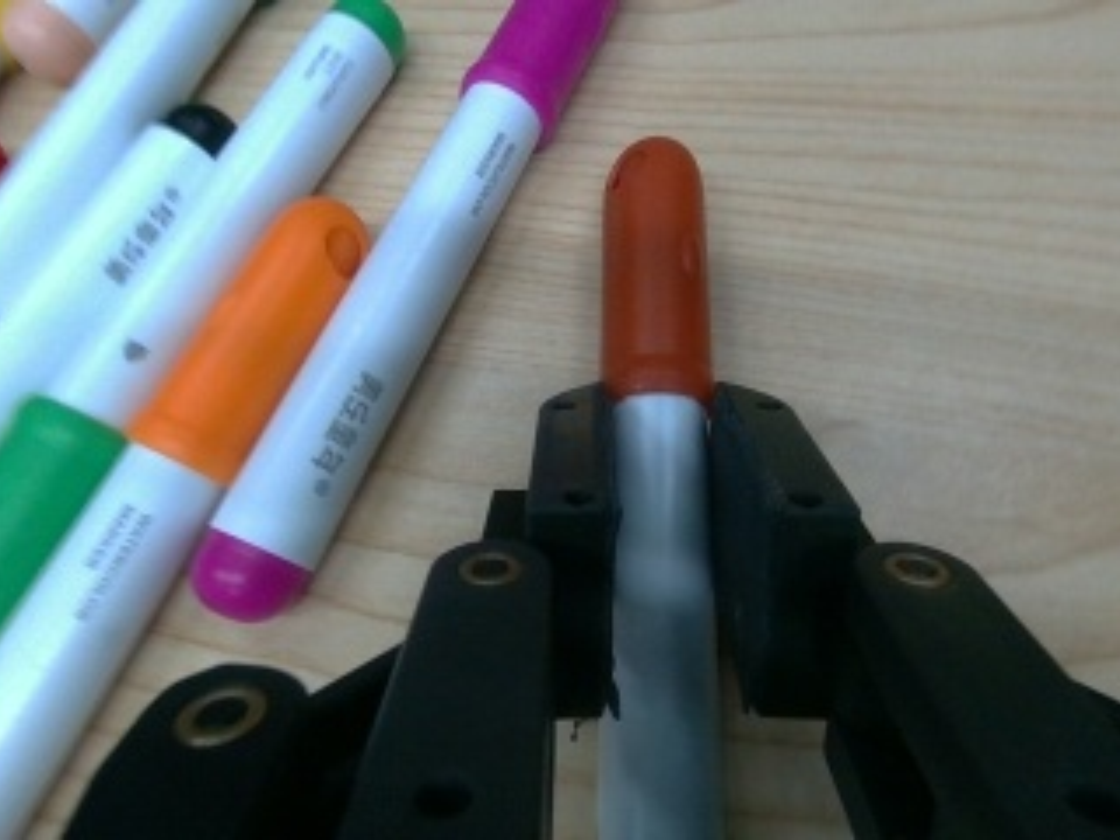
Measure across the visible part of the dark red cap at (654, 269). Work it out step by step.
Real size: about 1.3 cm
Opposite edges: (603, 269), (705, 269)
Size in pixels = 705 - 603 = 102 px
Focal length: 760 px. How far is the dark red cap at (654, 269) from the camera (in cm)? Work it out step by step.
Distance = focal length * real size / size in pixels = 760 * 1.3 / 102 = 9.7 cm
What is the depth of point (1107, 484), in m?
0.112
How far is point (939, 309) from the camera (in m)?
0.123
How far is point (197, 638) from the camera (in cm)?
10.9
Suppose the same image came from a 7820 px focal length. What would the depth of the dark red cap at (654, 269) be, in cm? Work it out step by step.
Distance = focal length * real size / size in pixels = 7820 * 1.3 / 102 = 99.7 cm
